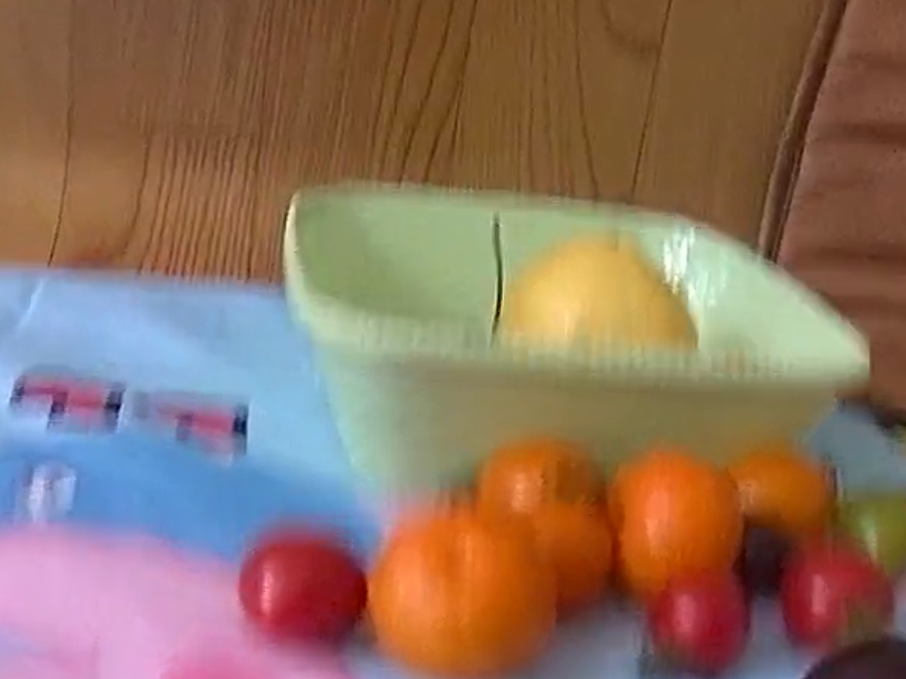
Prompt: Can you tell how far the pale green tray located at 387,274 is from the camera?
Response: About 0.429 m.

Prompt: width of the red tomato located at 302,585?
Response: About 0.029 m.

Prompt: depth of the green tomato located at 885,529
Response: About 0.314 m.

